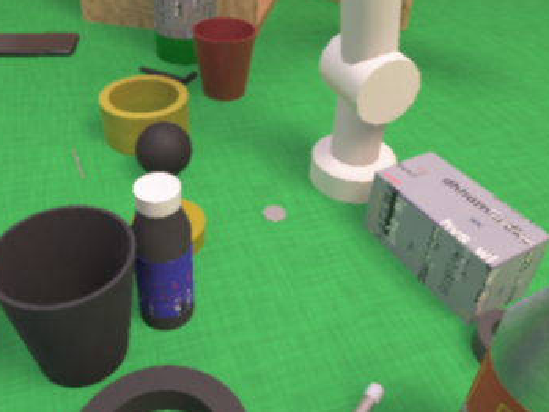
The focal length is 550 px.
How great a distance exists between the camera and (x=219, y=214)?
1.702 feet

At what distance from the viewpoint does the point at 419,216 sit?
1.458 ft

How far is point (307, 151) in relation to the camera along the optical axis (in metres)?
0.61

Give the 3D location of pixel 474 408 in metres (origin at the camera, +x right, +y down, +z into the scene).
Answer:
(0.104, 0.104, 0.302)

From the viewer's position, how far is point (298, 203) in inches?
21.17

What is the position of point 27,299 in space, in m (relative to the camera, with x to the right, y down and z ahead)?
(-0.167, 0.062, 0.374)

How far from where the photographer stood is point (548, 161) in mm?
618

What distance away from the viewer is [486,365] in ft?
0.95

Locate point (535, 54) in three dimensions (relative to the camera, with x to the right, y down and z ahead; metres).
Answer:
(0.399, -0.234, 0.840)

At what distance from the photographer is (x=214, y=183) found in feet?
1.82

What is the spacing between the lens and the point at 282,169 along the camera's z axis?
0.58 meters

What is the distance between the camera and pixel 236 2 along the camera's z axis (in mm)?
787
